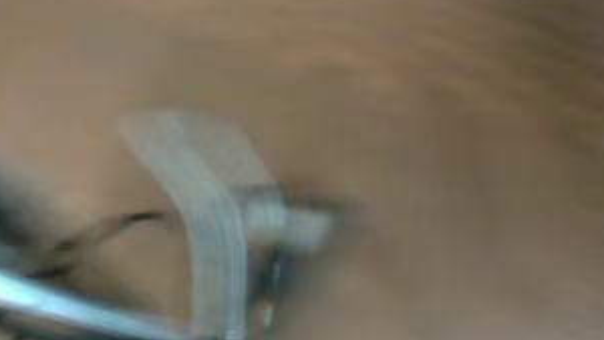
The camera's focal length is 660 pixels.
the surface at (290, 302) behind the surface at (437, 238) (depth) (centimetres):
5
the surface at (419, 212) vs the surface at (572, 204) closest:
surface at (572, 204)
camera depth of the surface at (121, 174) (centimetres):
54
depth of the surface at (53, 101) (centimetres):
68
the surface at (423, 113) depth (centimetres):
34
Euclidean the surface at (419, 212)–the surface at (423, 113) (centimetres):
6
